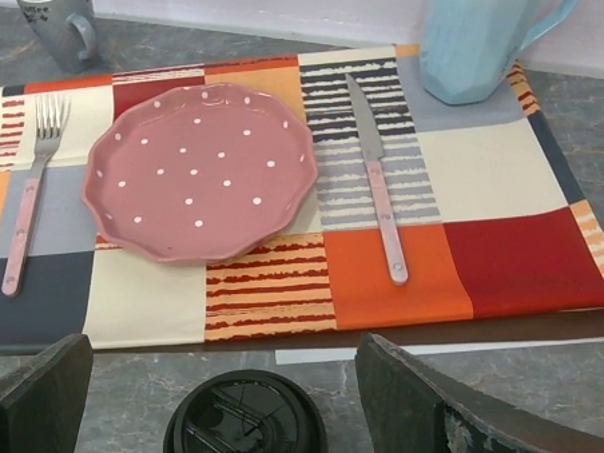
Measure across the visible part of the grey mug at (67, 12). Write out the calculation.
Physical size ~ 6.2 cm
Endpoints: (34, 30), (91, 1)
Size in the image = sqrt((91 - 34)**2 + (30 - 1)**2) = 64 px
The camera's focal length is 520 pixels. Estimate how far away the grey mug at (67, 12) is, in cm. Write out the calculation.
Depth = focal length * physical size / size in the image = 520 * 6.2 / 64 = 50.4 cm
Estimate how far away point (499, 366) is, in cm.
34.0
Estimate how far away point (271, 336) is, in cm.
37.0
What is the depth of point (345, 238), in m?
0.403
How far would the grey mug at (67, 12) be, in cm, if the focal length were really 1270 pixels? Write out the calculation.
Depth = focal length * physical size / size in the image = 1270 * 6.2 / 64 = 123.0 cm
